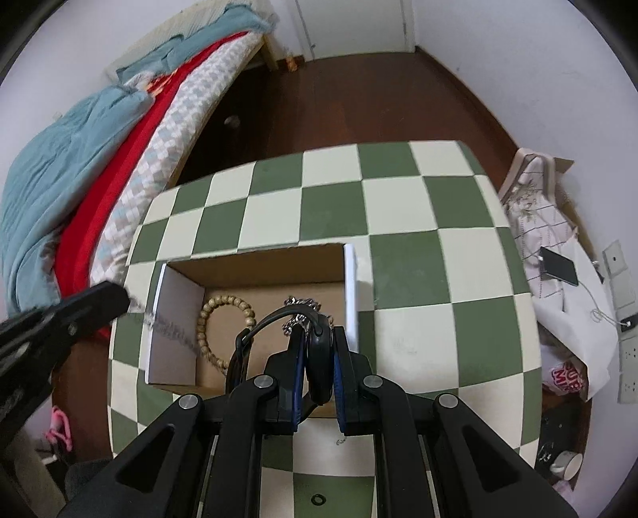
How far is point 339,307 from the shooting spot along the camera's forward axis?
0.754 feet

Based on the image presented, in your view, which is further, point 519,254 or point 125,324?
point 125,324

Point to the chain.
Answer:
(168,325)

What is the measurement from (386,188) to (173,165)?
515mm

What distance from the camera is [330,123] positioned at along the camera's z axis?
1.037 m

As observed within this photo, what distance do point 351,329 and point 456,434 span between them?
4.00 inches

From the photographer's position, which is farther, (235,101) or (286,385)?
(235,101)

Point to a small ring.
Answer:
(318, 499)

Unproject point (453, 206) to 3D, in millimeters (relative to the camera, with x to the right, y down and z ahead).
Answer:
(157, -75, 246)

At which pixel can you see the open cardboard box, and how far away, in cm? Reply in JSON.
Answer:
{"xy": [255, 275], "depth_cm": 23.0}

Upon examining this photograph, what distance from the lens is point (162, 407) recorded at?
22.4 cm

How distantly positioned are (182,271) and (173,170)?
418 millimetres

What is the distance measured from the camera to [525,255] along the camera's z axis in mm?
442

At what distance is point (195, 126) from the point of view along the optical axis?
0.559 meters

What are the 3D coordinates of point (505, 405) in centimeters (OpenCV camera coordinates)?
(17.8, 12.8, 15.5)

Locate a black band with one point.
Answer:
(319,359)

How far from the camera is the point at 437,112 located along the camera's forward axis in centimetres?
95.2

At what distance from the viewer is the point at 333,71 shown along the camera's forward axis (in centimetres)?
132.3

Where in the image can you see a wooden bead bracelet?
(223, 331)

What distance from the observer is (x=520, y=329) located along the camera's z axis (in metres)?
0.179

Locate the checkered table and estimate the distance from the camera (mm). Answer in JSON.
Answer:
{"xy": [415, 263], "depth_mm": 232}

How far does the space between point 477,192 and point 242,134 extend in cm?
127.8

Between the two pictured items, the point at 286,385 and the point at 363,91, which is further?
the point at 363,91
